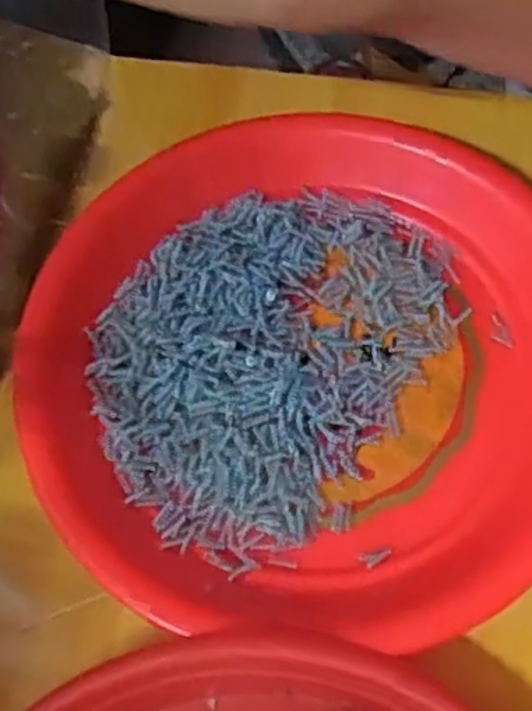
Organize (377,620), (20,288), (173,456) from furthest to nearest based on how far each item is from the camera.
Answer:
(20,288)
(173,456)
(377,620)

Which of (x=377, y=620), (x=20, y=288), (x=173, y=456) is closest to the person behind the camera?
(x=377, y=620)

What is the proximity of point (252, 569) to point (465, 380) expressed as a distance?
0.381 ft

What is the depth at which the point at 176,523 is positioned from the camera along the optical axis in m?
0.318

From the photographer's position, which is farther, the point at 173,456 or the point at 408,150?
the point at 408,150

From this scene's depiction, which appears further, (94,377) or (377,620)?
(94,377)

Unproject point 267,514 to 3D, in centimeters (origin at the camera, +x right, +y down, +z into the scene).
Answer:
(0.1, 6.1, 31.5)

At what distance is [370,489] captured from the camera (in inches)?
12.59

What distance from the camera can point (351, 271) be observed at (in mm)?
359

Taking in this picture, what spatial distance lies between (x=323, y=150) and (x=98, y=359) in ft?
0.452

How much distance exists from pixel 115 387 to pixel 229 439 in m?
0.054

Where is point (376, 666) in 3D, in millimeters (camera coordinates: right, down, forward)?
(37, 103, 271)

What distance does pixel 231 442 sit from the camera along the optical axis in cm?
32.3

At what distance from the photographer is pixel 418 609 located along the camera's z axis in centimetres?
28.8

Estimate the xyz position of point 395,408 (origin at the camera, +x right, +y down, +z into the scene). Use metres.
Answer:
(0.053, 0.022, 0.333)

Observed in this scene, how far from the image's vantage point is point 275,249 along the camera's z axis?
1.196 feet

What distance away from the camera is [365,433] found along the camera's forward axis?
0.326 meters

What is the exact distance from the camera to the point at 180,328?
347 millimetres

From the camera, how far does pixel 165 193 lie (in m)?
0.375

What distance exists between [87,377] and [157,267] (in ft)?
0.191

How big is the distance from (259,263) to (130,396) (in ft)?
0.262

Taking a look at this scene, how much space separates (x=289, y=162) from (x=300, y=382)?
0.355ft

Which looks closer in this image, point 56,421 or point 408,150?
point 56,421
